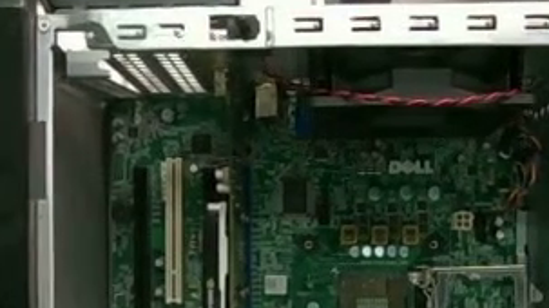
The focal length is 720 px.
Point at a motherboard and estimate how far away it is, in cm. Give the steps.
Position in the image: (294, 238)
Edges: (113, 292), (526, 286)
Apparent size = √((526 - 113)² + (292 - 286)²) = 413 px
Real size ≈ 24.5 cm
Distance from the camera = focal length × real size / apparent size = 720 × 24.5 / 413 = 42.7 cm
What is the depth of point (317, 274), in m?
0.43
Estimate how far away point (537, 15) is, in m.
0.27
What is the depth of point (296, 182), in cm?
42.9
